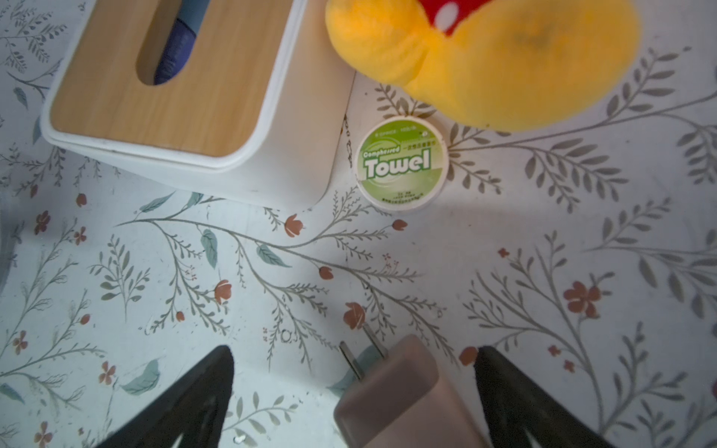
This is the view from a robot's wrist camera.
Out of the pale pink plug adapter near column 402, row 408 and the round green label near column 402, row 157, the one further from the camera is the round green label.
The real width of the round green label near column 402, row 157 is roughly 43 mm.
